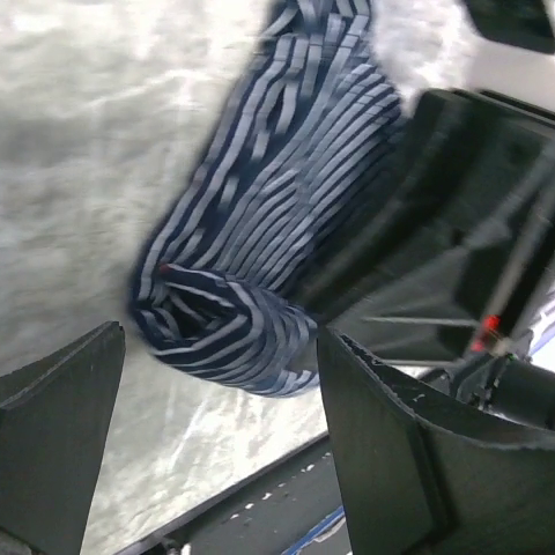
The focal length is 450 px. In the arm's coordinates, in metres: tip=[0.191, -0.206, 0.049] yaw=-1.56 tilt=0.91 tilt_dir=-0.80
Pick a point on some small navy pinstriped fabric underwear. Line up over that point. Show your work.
Small navy pinstriped fabric underwear: at (297, 155)
Spot straight below the gripper: (197, 323)
Error right in the picture ≈ 0.065 m
Error up in the picture ≈ 0.054 m
Picture right, in the arm's axes = (cos(yaw), sin(yaw)) = (cos(-1.56), sin(-1.56)) = (0.011, -1.000)
Picture up, in the arm's axes = (-sin(yaw), cos(yaw)) = (1.000, 0.011)
Move = error right × picture right + error up × picture up = 0.065 × (0.011, -1.000) + 0.054 × (1.000, 0.011) = (0.055, -0.064) m
Target = tip + move = (0.191, -0.206) + (0.055, -0.064) = (0.246, -0.270) m
Distance to move = √(0.055² + (-0.064)²) = 0.084 m
Already lined up (within 0.02 m)? 0.084 ≥ 0.02, so no
